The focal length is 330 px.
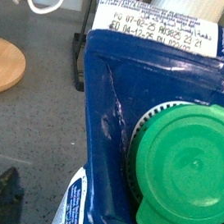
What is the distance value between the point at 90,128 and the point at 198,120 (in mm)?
25

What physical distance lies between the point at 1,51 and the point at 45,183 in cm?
20.1

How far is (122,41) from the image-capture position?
86 millimetres

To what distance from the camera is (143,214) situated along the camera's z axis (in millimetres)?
75

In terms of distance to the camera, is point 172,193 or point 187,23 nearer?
point 172,193

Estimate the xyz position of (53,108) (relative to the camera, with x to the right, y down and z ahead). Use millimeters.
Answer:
(-66, -4, 370)

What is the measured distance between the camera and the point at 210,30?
0.315 feet

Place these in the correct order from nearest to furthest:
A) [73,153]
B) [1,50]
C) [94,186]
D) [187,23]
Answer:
[94,186]
[187,23]
[73,153]
[1,50]

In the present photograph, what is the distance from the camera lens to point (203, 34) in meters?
0.094

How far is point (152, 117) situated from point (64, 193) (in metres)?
0.220

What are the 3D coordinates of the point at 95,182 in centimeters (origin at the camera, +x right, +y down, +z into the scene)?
(-0.3, 1.5, 6.9)

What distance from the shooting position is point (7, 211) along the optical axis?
84mm

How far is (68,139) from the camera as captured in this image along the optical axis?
33.8 cm

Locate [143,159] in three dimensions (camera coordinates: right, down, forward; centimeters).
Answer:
(0.7, 1.1, 7.4)

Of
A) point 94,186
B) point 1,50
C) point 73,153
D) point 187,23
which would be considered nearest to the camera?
point 94,186

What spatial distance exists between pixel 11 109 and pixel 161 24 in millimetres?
284

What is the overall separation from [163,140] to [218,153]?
0.043 feet

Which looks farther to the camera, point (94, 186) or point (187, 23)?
point (187, 23)

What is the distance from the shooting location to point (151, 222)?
75mm

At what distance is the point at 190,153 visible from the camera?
0.248 ft

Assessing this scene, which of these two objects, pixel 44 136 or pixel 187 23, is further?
pixel 44 136

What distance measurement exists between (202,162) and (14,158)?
0.817 ft

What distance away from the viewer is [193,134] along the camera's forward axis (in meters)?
0.076
